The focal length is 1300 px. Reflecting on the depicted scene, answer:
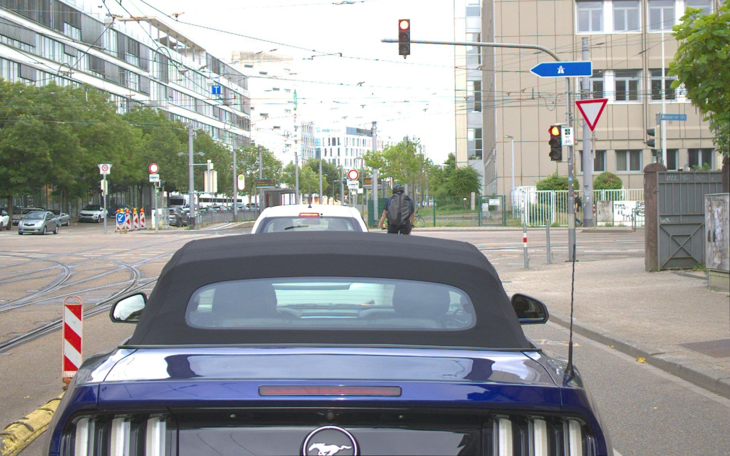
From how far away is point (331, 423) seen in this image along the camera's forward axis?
141 inches

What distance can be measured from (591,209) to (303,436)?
6580 centimetres

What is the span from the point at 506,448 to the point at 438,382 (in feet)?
1.13

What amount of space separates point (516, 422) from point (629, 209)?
2620 inches

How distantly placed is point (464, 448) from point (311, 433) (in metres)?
0.46

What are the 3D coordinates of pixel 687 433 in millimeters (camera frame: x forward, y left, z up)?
(8799, -2195, -1408)

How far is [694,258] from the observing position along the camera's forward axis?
23.5m

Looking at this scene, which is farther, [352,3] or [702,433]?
[352,3]

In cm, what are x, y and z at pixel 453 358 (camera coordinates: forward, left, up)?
(416, -29, -43)

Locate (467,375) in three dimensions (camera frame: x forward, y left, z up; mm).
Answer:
(4125, -331, -478)

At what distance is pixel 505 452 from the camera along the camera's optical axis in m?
3.63

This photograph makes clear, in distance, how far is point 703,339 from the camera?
13.6 metres

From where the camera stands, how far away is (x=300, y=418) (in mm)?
3560

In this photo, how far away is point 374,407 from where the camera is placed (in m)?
3.56

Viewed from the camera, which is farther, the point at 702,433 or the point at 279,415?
the point at 702,433

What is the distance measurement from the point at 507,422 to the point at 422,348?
63cm

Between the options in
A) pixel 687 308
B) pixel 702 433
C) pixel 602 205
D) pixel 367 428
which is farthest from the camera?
pixel 602 205

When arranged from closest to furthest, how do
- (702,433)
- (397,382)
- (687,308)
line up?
(397,382) → (702,433) → (687,308)

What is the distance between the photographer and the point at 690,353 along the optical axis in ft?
41.4

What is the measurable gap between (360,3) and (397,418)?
958 inches

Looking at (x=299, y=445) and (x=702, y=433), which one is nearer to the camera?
(x=299, y=445)

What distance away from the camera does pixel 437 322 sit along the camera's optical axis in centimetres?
520

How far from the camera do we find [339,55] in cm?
3370
